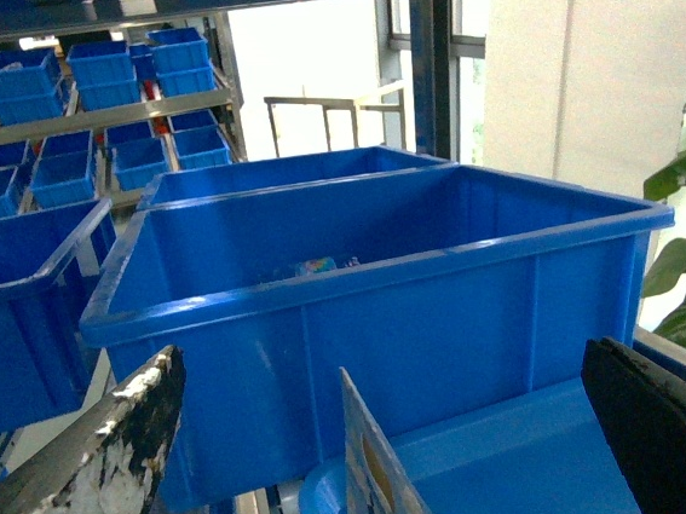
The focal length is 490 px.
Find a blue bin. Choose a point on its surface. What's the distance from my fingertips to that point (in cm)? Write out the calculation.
Where the fingertips would meet: at (387, 359), depth ~ 10.0 cm
Blue bin: at (485, 281), depth ~ 37.5 cm
Forward = object depth - fingertip depth = 37.5 - 10.0 = 27.5 cm
Right of the fingertips ~ 9.9 cm
Down from the fingertips ~ 0.2 cm
Straight-line distance = sqrt(forward**2 + right**2 + down**2) = sqrt(27.5**2 + 9.9**2 + 0.2**2) = 29.2 cm
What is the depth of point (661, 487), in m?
0.08
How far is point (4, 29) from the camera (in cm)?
68.6
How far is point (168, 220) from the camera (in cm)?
61.8
